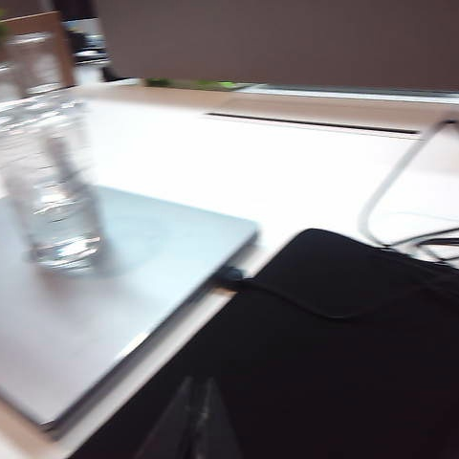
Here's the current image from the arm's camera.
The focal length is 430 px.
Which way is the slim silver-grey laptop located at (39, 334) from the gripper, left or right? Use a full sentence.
Relative to the end effector, the slim silver-grey laptop located at (39, 334) falls on the left.
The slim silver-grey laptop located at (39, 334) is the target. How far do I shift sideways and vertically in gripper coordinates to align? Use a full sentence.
The in-plane displacement from the gripper axis to the slim silver-grey laptop located at (39, 334) amounts to 13.4 cm to the left and 13.9 cm down.
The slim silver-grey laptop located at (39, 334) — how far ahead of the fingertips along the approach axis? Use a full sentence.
The along-axis distance from the fingertips to the slim silver-grey laptop located at (39, 334) works out to 15.4 cm.
